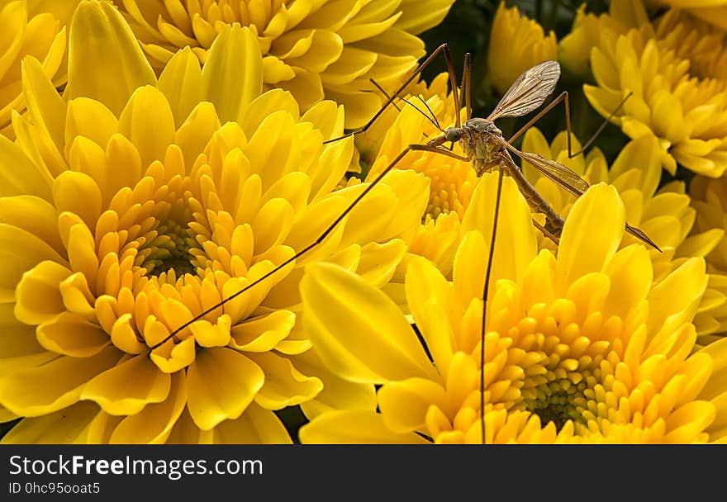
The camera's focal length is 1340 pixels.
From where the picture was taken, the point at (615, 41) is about 241mm away.
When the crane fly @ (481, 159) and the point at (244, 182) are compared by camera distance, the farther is the crane fly @ (481, 159).
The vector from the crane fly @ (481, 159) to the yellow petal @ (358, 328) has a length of 50mm.
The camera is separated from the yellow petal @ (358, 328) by 163mm.
